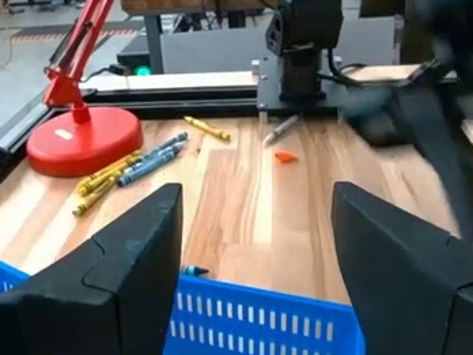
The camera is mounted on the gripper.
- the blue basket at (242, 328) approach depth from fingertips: 5.1 inches.
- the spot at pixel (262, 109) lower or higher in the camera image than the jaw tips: Higher.
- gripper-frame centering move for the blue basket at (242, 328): 0.2 inches right, 6.5 inches down.
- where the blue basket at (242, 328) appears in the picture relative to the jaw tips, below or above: Below.
